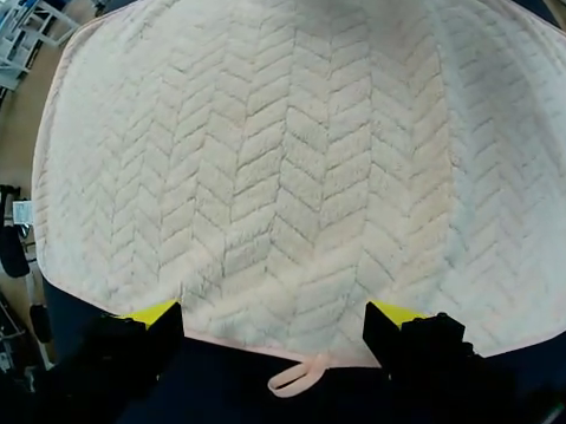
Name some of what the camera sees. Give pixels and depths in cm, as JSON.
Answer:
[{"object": "towel", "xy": [319, 143], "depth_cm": 14.1}]

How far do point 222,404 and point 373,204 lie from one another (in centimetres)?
17.8

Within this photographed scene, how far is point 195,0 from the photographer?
0.529 ft

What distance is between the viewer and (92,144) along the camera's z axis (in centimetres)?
17.5

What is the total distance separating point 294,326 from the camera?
13.9 centimetres

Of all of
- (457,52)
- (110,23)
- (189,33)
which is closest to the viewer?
(457,52)

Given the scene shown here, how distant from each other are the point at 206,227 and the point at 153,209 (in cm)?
4.5

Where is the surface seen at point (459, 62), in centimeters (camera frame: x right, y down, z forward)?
(13.3, -11.1, 12.7)

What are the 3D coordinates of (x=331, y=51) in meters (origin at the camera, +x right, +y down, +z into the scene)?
(0.034, -0.108, 0.142)

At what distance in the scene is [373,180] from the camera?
0.445ft

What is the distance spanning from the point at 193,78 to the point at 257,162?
0.09 m

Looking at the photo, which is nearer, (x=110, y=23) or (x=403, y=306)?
(x=403, y=306)

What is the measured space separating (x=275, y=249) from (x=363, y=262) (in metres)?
0.05

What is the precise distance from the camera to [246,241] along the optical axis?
0.15 metres

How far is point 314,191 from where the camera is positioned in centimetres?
14.1

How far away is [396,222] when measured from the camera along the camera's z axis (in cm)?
13.3

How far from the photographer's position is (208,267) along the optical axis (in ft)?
0.49

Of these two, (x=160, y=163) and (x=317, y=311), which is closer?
(x=317, y=311)
